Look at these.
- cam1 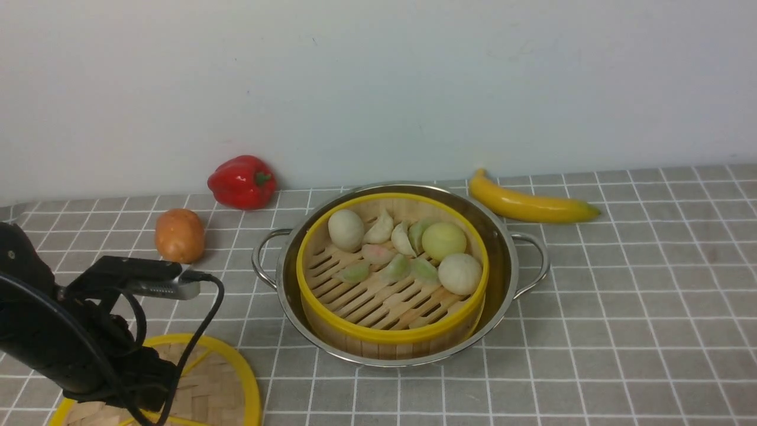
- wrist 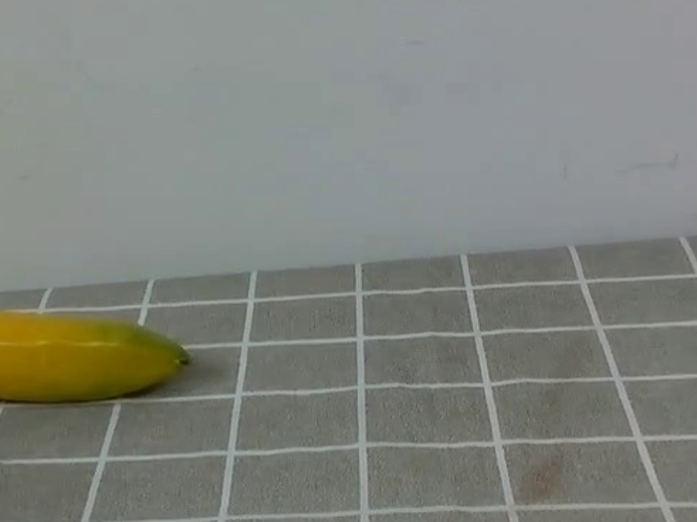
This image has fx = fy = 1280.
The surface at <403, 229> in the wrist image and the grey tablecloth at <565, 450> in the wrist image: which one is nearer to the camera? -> grey tablecloth at <565, 450> in the wrist image
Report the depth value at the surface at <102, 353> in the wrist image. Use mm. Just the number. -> 444
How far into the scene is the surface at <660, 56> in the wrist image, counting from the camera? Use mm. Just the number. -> 518
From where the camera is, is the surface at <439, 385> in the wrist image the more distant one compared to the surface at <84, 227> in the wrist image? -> No
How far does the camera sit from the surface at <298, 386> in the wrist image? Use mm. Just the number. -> 456
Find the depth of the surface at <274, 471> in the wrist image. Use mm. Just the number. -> 407
